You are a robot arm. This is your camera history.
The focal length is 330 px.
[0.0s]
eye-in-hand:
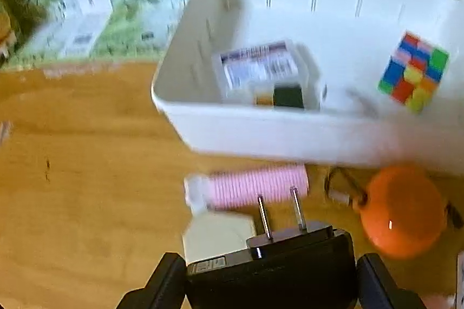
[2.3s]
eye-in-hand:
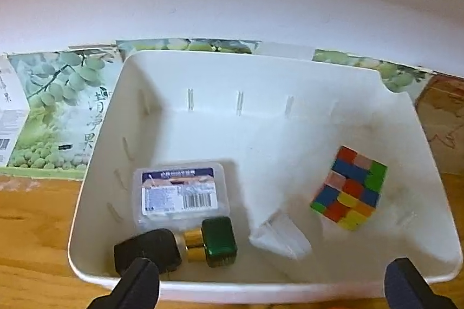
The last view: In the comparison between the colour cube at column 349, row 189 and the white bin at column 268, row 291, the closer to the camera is the white bin.
